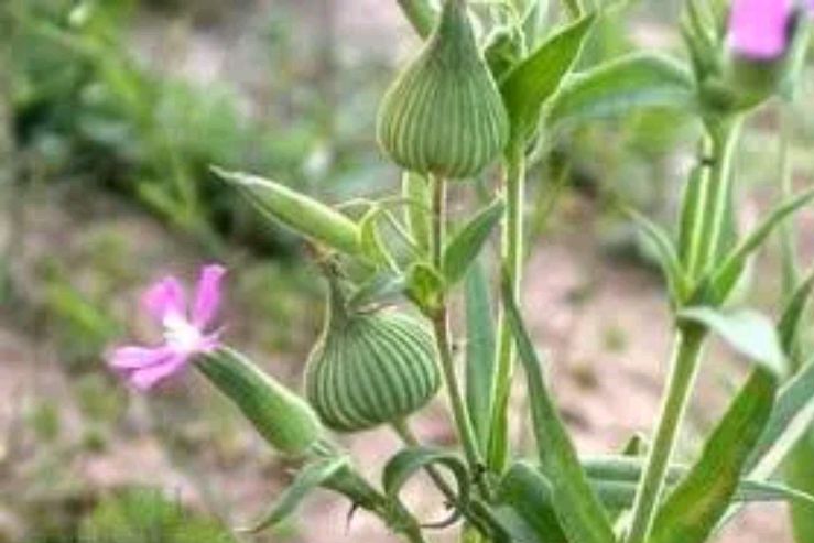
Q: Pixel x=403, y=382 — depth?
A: about 39.2 cm
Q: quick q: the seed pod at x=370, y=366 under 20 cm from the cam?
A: no
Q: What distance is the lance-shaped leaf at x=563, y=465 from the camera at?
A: about 39.8 cm
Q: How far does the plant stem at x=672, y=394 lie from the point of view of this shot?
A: about 38.4 cm
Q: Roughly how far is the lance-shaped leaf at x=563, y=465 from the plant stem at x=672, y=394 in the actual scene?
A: about 1.8 cm
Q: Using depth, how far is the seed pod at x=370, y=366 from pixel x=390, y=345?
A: about 0.3 cm
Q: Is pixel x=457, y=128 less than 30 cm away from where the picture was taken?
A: no
